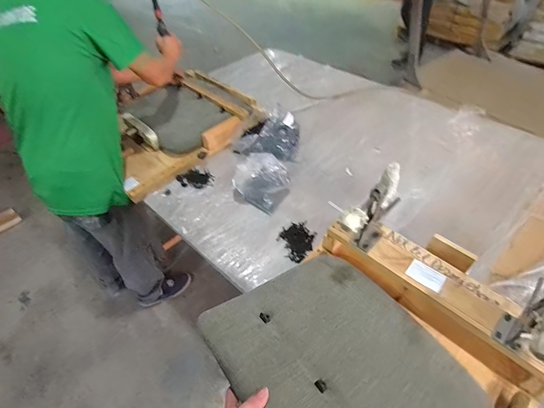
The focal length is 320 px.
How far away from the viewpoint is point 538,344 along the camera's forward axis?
446 millimetres

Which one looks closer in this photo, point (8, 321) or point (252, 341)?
point (252, 341)

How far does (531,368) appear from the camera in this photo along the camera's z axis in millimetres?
579

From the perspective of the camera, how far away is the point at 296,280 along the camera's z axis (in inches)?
26.91

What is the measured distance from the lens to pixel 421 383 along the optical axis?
556 mm

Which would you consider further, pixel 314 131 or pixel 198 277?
pixel 198 277

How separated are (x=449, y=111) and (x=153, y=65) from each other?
1150mm

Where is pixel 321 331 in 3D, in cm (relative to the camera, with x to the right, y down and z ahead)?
(9.2, 23.7, 59.3)

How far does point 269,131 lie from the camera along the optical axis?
3.754 feet

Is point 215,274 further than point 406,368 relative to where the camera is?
Yes

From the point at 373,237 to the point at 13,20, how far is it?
99.8 centimetres

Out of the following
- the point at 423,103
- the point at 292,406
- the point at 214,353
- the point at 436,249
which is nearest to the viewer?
the point at 292,406

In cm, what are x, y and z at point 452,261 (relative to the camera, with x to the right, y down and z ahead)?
(43.0, 13.8, 76.0)

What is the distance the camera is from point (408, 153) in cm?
117.0

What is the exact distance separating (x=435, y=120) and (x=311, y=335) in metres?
1.094

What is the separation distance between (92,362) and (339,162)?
4.576 feet

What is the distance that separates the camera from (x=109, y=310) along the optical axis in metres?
1.595

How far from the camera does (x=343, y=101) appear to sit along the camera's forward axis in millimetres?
1434

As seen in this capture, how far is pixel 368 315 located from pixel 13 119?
3.514ft

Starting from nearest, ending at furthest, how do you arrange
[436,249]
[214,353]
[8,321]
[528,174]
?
[214,353] < [436,249] < [528,174] < [8,321]

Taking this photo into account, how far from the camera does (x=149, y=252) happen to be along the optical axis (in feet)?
4.284

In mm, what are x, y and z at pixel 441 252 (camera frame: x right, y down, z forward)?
(412, 118, 774)

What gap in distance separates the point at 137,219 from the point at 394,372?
0.964 m
